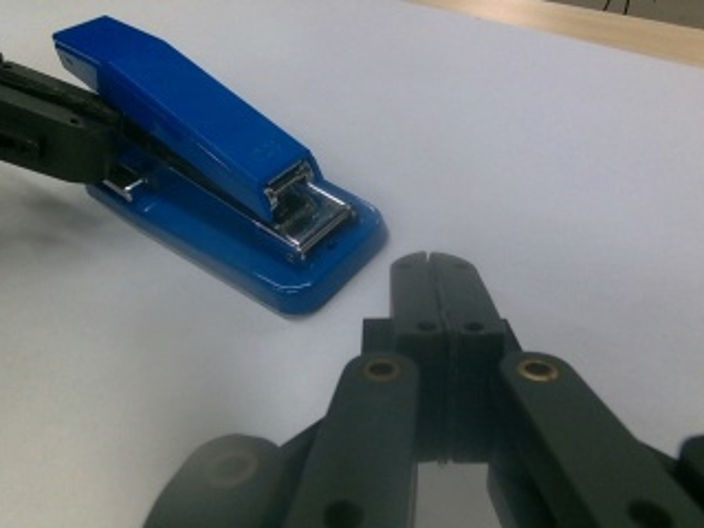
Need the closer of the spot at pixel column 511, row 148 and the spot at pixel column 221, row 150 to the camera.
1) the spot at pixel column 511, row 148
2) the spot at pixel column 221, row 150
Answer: 2
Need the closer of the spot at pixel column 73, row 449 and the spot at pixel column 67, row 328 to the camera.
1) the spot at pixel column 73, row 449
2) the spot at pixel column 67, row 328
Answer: 1
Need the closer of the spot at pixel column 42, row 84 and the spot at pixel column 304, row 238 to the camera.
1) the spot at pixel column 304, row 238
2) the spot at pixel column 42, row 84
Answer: 1
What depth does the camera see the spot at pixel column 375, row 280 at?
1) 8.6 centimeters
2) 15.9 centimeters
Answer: 2
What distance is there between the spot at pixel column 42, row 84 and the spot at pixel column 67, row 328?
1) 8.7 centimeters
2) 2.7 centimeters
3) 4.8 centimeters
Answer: 1
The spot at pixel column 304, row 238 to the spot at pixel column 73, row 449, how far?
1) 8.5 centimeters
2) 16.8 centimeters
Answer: 1
